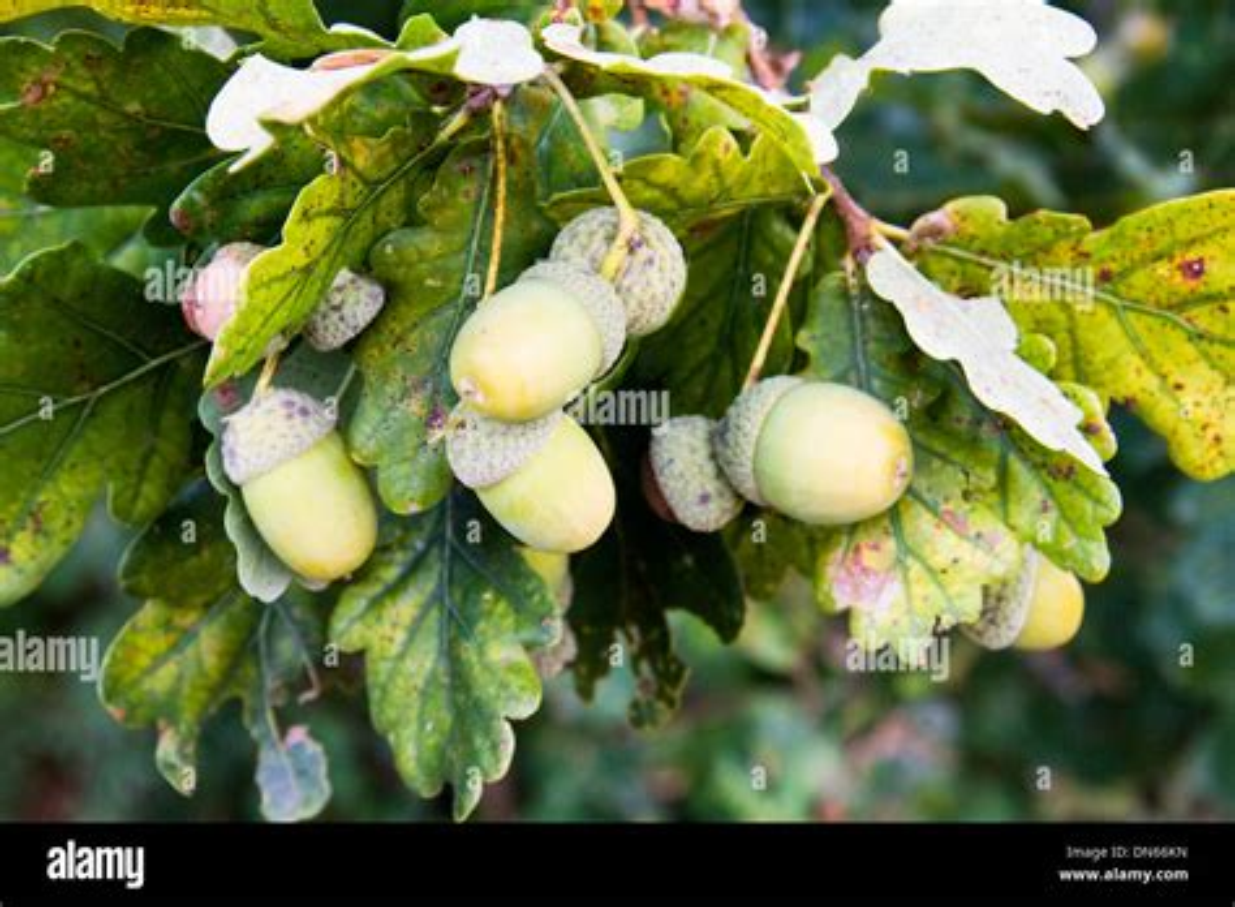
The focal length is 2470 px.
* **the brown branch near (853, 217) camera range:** 0.36 m
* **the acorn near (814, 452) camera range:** 0.34 m
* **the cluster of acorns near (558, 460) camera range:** 0.33 m
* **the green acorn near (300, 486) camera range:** 0.34 m
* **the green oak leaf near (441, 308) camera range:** 0.34 m
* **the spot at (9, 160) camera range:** 0.38 m
